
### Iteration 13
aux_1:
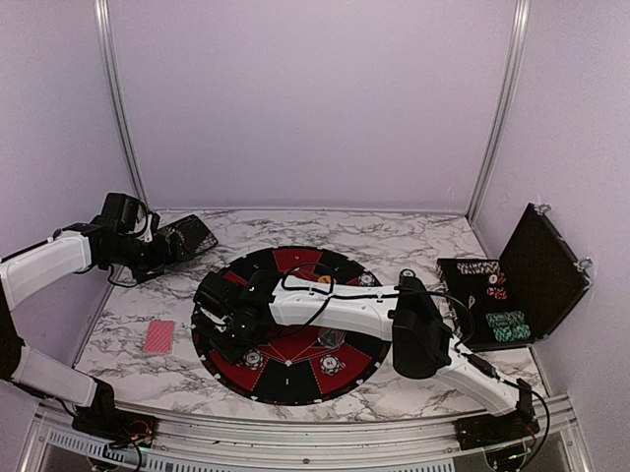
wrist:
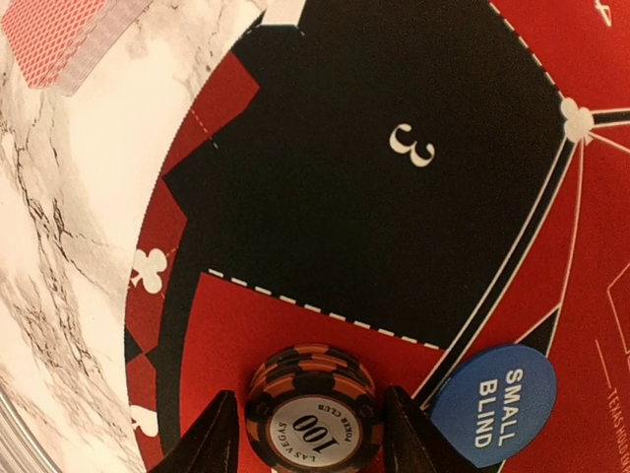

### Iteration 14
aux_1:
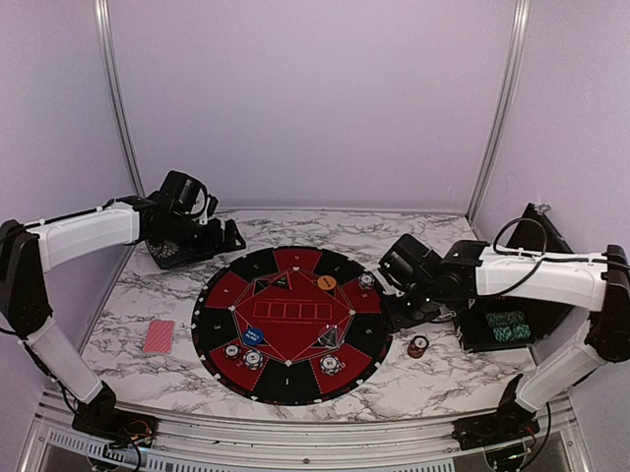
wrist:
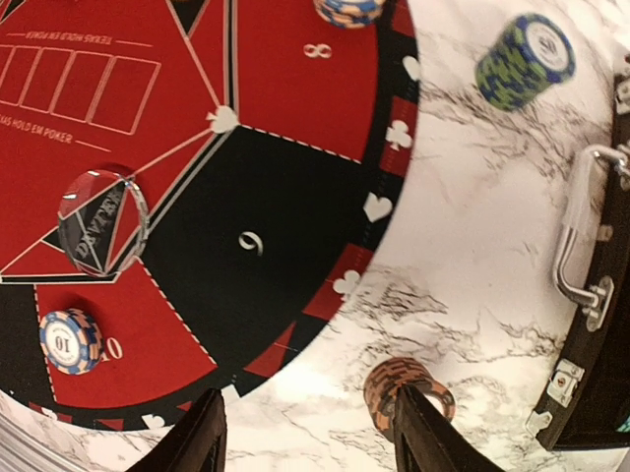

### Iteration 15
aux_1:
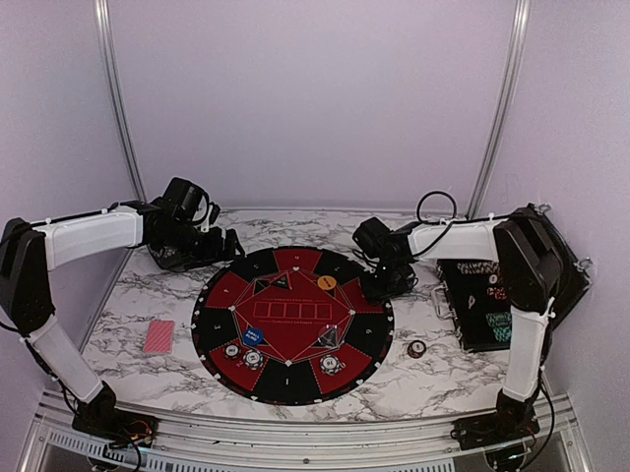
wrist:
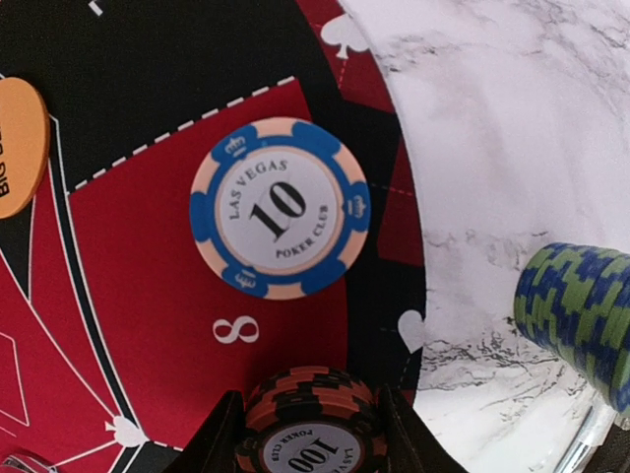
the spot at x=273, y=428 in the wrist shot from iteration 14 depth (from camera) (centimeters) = 18
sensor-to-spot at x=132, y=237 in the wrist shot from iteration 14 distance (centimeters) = 17
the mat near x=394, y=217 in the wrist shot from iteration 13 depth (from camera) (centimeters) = 9
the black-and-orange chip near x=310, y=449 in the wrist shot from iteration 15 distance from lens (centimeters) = 8
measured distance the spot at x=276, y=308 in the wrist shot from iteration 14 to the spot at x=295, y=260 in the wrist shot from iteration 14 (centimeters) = 3
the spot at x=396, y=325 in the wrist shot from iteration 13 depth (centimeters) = 10
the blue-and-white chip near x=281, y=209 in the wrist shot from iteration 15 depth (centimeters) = 7
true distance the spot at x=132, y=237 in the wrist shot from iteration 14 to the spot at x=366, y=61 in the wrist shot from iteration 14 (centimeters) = 16
